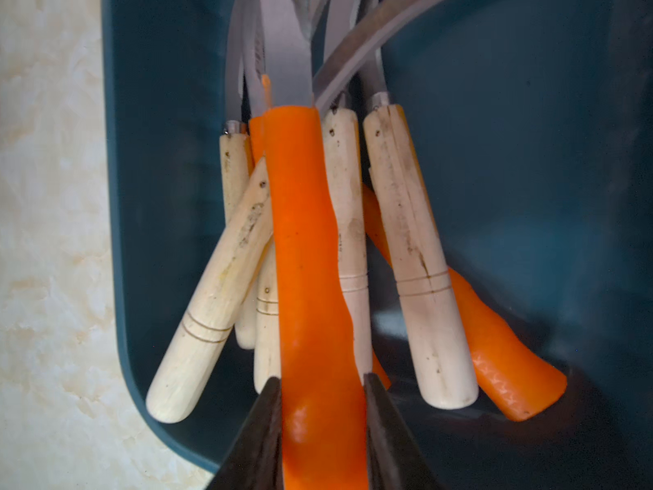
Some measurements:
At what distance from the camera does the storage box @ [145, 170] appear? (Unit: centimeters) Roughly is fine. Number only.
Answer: 15
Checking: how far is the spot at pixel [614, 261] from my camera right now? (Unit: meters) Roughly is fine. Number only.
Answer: 0.13
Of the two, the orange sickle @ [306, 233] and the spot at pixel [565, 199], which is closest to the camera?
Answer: orange sickle @ [306, 233]
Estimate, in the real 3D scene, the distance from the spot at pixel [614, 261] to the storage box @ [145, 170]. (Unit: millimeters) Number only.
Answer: 237
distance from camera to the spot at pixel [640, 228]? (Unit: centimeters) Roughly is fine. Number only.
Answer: 12
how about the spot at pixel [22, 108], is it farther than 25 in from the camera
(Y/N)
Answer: N.
